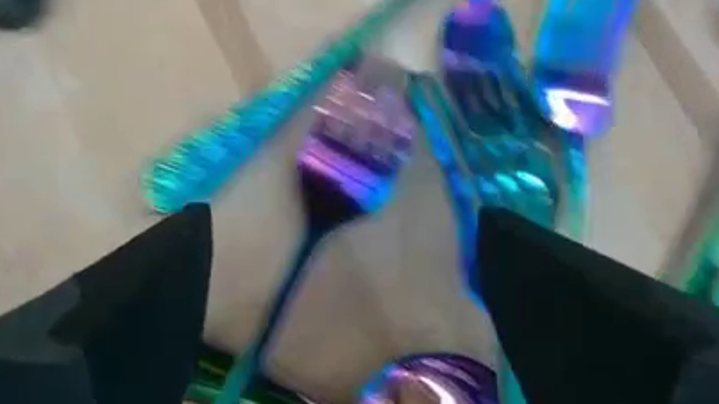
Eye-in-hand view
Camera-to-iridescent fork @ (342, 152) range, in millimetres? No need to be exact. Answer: 149
